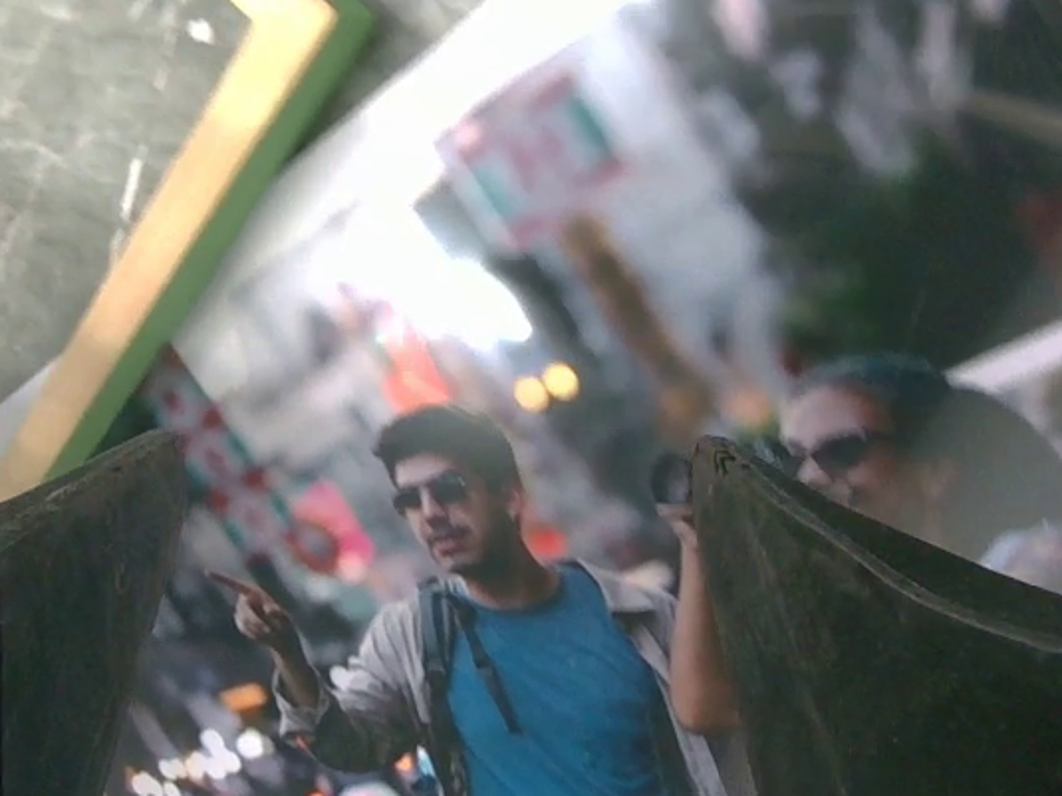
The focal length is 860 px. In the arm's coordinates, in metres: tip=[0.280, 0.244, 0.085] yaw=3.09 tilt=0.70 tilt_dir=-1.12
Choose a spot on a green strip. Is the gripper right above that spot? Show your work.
Green strip: pixel (354, 20)
Spot straight below the gripper: (552, 347)
Error right in the image ≈ -0.044 m
Error up in the image ≈ 0.076 m
Image right, in the arm's axes = (cos(yaw), sin(yaw)) = (cos(3.09), sin(3.09)) = (-0.999, 0.052)
Image up, in the arm's axes = (-sin(yaw), cos(yaw)) = (-0.052, -0.999)
Move = error right * image right + error up * image up = -0.044 * (-0.999, 0.052) + 0.076 * (-0.052, -0.999) = (0.040, -0.078) m
Target = tip + move = (0.280, 0.244) + (0.040, -0.078) = (0.320, 0.166) m
Length of the move = sqrt(0.040^2 + (-0.078)^2) = 0.088 m
Lined up (within 0.02 m)? 0.088 >= 0.02, so no
